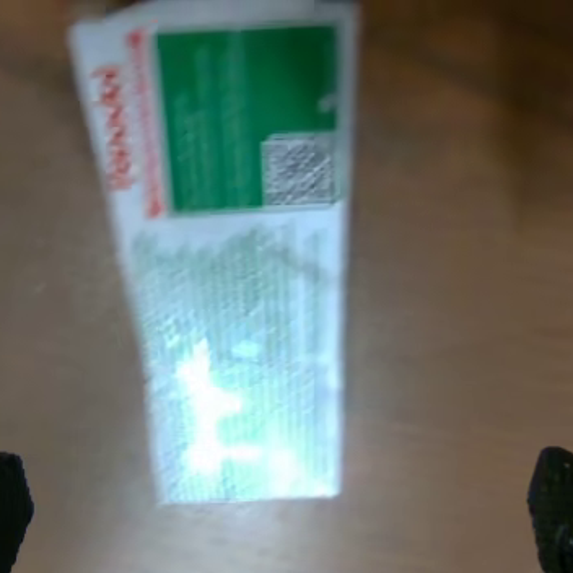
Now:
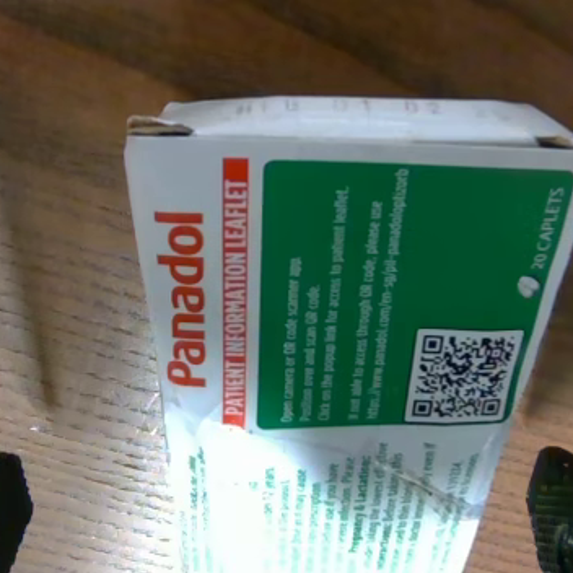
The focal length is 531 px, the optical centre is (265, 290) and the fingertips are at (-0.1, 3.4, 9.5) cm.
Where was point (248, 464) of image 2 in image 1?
[167, 246]
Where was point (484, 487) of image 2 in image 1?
[333, 260]
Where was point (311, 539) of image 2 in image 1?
[215, 305]
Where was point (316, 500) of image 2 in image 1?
[214, 271]
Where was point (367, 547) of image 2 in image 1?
[255, 311]
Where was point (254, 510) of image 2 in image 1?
[174, 281]
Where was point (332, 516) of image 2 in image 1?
[227, 285]
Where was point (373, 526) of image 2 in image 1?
[256, 292]
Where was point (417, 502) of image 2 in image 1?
[282, 272]
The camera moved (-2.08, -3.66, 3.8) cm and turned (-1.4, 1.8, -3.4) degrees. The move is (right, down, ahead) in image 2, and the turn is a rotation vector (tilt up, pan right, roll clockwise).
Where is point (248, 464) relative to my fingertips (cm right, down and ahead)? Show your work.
Same point in image 1: (167, 246)
Lens distortion: small
With the camera's turn undone = (167, 246) rotated by (1.4, -1.8, 3.4) degrees = (153, 226)
Shift in y = 226 - 464 = -238 px
Pixels from centre = 226 - 290 = -64 px
Depth = (focal length * move down - pixels from centre * move ahead) / shift = (531 * (-3.66) - (-64) * 3.8) / (-238) = (-1943.46 - (-243.2)) / (-238) = -1700.26 / (-238) = 7.1 cm
Right of the camera = (x - centre x) * depth / focal length = (248 - 265) * 7.1 / 531 = -0.2 cm
Down from the camera = (y - centre y) * depth / focal length = (464 - 290) * 7.1 / 531 = 2.3 cm
From the fingertips = (right, down, depth) - fingertips = (-0.2, 2.3, 7.1) - (-0.1, 3.4, 9.5) = (-0.1, -1.1, -2.4) cm
If I closed now, would that point be between the fingertips? no
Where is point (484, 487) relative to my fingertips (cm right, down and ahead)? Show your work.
Same point in image 1: (333, 260)
Lens distortion: small
With the camera's turn undone = (333, 260) rotated by (1.4, -1.8, 3.4) degrees = (318, 251)
Shift in y = 251 - 487 = -236 px
Pixels from centre = 251 - 290 = -39 px
Depth = (focal length * move down - pixels from centre * move ahead) / shift = (531 * (-3.66) - (-39) * 3.8) / (-236) = (-1943.46 - (-148.2)) / (-236) = -1795.26 / (-236) = 7.6 cm
Right of the camera = (x - centre x) * depth / focal length = (484 - 265) * 7.6 / 531 = 3.1 cm
Down from the camera = (y - centre y) * depth / focal length = (487 - 290) * 7.6 / 531 = 2.8 cm
From the fingertips = (right, down, depth) - fingertips = (3.1, 2.8, 7.6) - (-0.1, 3.4, 9.5) = (3.2, -0.6, -1.9) cm
If I closed now, would that point be between the fingertips? maybe
